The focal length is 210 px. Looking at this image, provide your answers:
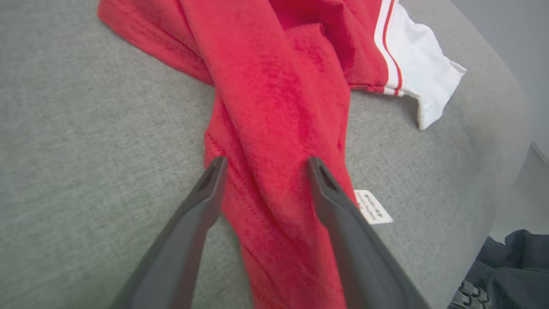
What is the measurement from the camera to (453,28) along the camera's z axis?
28.4 cm

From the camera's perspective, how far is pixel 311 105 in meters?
0.11

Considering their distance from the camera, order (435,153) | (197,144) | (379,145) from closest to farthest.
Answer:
(197,144) → (379,145) → (435,153)

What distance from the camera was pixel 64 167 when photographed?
9.4 centimetres

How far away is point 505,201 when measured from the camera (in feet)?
0.67

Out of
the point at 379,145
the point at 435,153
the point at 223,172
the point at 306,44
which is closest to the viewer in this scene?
the point at 223,172

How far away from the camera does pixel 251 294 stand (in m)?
0.10

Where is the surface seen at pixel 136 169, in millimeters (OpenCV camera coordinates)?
(-69, 11, 103)

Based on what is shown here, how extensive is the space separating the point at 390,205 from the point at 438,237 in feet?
0.17

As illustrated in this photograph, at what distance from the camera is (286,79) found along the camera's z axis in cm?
10.7

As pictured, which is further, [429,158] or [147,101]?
[429,158]

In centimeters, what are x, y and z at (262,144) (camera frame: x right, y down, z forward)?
(-0.6, -0.2, 10.1)

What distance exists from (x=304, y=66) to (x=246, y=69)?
0.154 ft

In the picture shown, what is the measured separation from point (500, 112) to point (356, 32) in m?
0.25

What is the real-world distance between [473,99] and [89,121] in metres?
0.35

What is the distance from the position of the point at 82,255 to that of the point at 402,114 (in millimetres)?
227

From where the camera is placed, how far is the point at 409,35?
0.22 metres

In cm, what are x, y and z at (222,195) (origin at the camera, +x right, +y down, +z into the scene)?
(-2.2, 2.0, 8.8)

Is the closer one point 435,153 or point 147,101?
point 147,101

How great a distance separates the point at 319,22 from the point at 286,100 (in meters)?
0.08

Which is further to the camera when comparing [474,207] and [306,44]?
[474,207]

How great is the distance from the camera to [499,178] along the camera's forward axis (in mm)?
211

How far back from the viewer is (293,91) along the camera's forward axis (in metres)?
0.11
